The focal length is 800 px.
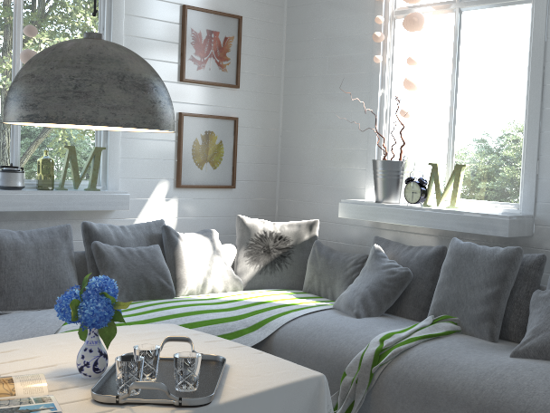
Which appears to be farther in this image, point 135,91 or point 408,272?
point 408,272

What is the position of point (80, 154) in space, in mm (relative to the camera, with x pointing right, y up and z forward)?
(-1379, 369, 5804)

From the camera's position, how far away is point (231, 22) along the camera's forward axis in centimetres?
646

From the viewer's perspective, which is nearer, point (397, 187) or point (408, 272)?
point (408, 272)

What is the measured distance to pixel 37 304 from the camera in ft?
16.2

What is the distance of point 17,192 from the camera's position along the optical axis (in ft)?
17.4

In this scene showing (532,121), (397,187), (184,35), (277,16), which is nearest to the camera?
(532,121)

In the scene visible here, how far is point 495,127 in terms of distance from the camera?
5348 millimetres

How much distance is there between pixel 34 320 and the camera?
4.56 meters

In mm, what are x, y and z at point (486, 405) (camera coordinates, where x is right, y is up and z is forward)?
(996, -937, 3722)

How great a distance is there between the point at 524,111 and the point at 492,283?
129 cm

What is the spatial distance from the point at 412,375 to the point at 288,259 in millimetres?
2076

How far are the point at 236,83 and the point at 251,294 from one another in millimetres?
1870

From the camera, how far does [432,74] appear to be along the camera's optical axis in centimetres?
575

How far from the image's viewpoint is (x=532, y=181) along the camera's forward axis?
5.04 metres

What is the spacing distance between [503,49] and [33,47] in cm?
316

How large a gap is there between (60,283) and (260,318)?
1.26 m

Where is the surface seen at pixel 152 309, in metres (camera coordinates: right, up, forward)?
(-0.75, -0.63, 4.99)

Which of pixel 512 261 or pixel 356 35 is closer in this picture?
pixel 512 261

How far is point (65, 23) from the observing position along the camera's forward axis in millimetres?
5663

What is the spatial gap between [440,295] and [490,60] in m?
1.71

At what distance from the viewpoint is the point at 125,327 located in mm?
3692

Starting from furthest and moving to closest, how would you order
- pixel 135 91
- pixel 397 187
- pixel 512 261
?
pixel 397 187
pixel 512 261
pixel 135 91
